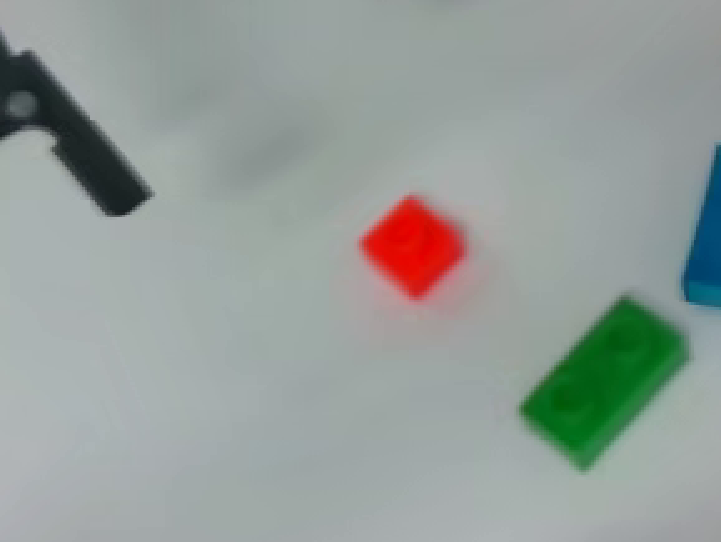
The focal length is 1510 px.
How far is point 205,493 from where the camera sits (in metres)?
0.32

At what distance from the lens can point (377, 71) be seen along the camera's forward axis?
1.155 feet

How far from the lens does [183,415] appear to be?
32.6cm

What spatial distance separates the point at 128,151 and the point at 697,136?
13.3cm

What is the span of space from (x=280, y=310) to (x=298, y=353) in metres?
0.01

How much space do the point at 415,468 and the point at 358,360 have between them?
2.7cm

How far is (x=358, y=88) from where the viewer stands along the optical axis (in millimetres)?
351

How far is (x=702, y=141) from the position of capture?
32.2cm

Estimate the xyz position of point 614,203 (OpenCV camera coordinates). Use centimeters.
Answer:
(5.3, -1.4, 32.0)

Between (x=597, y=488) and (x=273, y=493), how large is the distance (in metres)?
0.07

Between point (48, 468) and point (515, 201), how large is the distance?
0.385ft

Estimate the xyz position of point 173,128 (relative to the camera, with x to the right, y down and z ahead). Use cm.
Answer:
(-4.5, -3.4, 36.1)

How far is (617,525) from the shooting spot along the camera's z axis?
0.955 feet

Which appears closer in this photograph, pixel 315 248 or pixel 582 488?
pixel 582 488

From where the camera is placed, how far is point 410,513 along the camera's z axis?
303mm

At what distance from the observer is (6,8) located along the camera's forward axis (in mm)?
394

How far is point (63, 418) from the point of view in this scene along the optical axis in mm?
334

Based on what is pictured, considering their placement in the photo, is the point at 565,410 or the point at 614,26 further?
the point at 614,26

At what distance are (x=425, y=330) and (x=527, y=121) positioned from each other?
0.05 meters

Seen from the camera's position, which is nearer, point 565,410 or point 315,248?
point 565,410

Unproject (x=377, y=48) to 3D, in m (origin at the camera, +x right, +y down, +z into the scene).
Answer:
(0.004, -0.052, 0.355)
